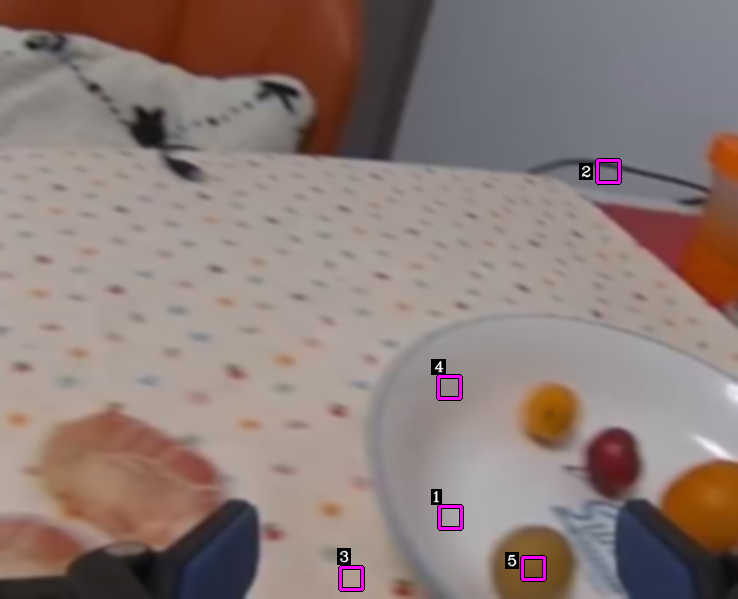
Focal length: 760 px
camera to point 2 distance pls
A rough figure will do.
1268 millimetres.

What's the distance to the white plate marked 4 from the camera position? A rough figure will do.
288 millimetres.

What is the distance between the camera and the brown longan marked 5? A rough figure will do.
218 millimetres.

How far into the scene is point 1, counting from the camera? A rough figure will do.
250 millimetres.

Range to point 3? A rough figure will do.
232 millimetres.

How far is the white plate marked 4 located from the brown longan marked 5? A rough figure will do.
87 millimetres.

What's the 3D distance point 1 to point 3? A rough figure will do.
41 millimetres.

